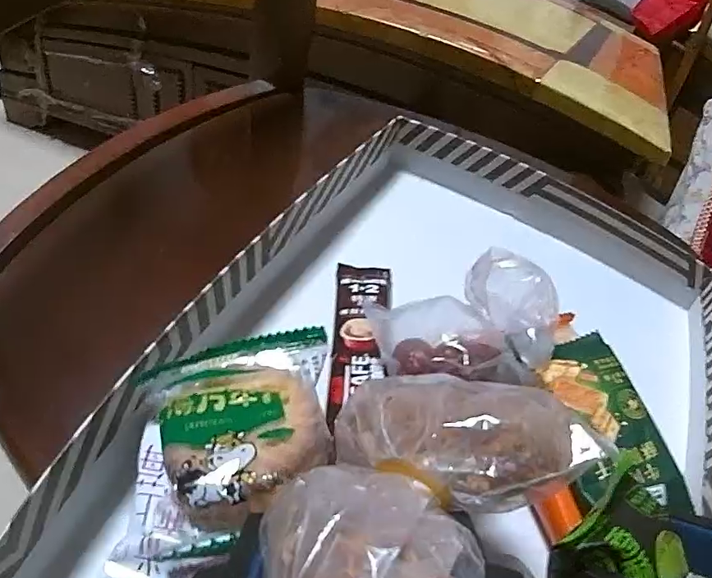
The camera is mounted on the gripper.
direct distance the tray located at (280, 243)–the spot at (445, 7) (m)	0.605
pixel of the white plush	No white plush visible.
